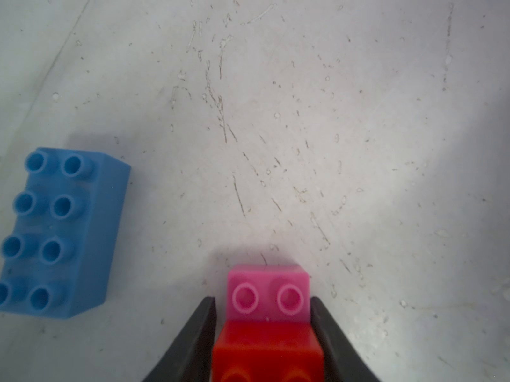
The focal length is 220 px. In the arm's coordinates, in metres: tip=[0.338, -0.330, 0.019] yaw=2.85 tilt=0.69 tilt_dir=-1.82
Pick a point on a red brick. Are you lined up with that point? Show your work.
Red brick: at (267, 347)
Where the gripper would land if it went straight down: (264, 309)
Gap right in the picture ≈ 0.002 m
Gap up in the picture ≈ -0.004 m
Picture right, in the arm's axes = (cos(yaw), sin(yaw)) = (cos(2.85), sin(2.85)) = (-0.958, 0.287)
Picture up, in the arm's axes = (-sin(yaw), cos(yaw)) = (-0.287, -0.958)
Move = gap right · picture right + gap up · picture up = 0.002 · (-0.958, 0.287) + (-0.004) · (-0.287, -0.958) = (-0.001, 0.004) m
Target = tip + move = (0.338, -0.330) + (-0.001, 0.004) = (0.337, -0.326) m
Length of the move = √((-0.001)² + 0.004²) = 0.004 m
Lined up (within 0.02 m)? 0.004 < 0.02, so yes
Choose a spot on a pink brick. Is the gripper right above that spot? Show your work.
Pink brick: at (267, 291)
Where the gripper would land if it went straight down: (264, 309)
Gap right in the picture ≈ 0.002 m
Gap up in the picture ≈ 0.009 m
Picture right, in the arm's axes = (cos(yaw), sin(yaw)) = (cos(2.85), sin(2.85)) = (-0.958, 0.287)
Picture up, in the arm's axes = (-sin(yaw), cos(yaw)) = (-0.287, -0.958)
Move = gap right · picture right + gap up · picture up = 0.002 · (-0.958, 0.287) + 0.009 · (-0.287, -0.958) = (-0.004, -0.008) m
Target = tip + move = (0.338, -0.330) + (-0.004, -0.008) = (0.334, -0.338) m
Length of the move = √((-0.004)² + (-0.008)²) = 0.009 m
Lined up (within 0.02 m)? 0.009 < 0.02, so yes
